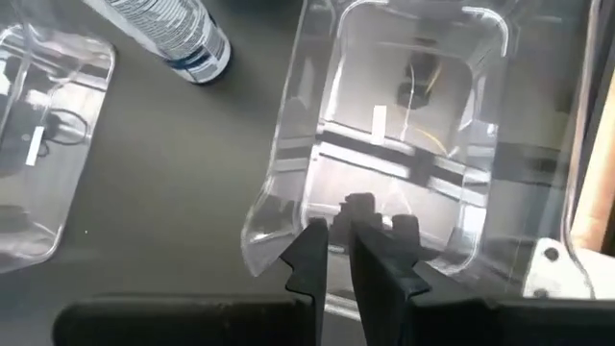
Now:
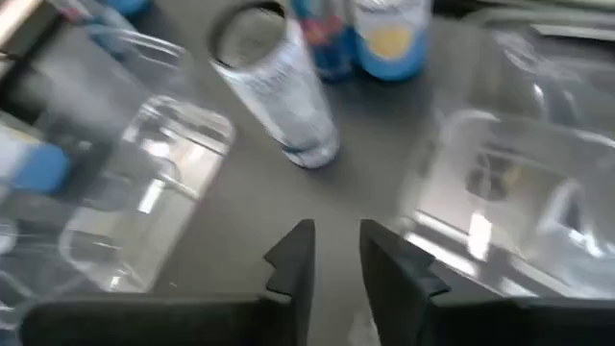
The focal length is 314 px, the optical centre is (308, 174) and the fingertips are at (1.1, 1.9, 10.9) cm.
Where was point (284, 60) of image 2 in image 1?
out of view
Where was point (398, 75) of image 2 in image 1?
out of view
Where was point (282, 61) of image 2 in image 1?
out of view
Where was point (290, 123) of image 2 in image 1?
[162, 30]
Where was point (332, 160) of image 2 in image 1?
[226, 68]
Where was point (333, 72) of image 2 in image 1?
out of view
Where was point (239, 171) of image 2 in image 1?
[128, 101]
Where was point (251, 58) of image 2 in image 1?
out of view
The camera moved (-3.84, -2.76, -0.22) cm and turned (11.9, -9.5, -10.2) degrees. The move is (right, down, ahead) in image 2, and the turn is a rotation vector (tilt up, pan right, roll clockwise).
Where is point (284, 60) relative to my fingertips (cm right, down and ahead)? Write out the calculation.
Same point in image 1: out of view, so can't triangulate
Estimated depth ≈ 18.5 cm
Right of the camera = (x - centre x) × depth / focal length = (284 - 308) × 18.5 / 314 = -1.4 cm
Down from the camera = (y - centre y) × depth / focal length = (60 - 174) × 18.5 / 314 = -6.7 cm
Offset = (right, down, depth) - fingertips = (-1.4, -6.7, 18.5) - (1.1, 1.9, 10.9) = (-2.5, -8.6, 7.6) cm
Between the fingers? no
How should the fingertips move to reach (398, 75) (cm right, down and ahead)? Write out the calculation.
Same point in image 1: out of view, so can't triangulate
Estimated depth ≈ 32.1 cm
Right of the camera = (x - centre x) × depth / focal length = (398 - 308) × 32.1 / 314 = 9.2 cm
Down from the camera = (y - centre y) × depth / focal length = (75 - 174) × 32.1 / 314 = -10.1 cm
Offset = (right, down, depth) - fingertips = (9.2, -10.1, 32.1) - (1.1, 1.9, 10.9) = (8.1, -12.0, 21.2) cm
Between the fingers? no
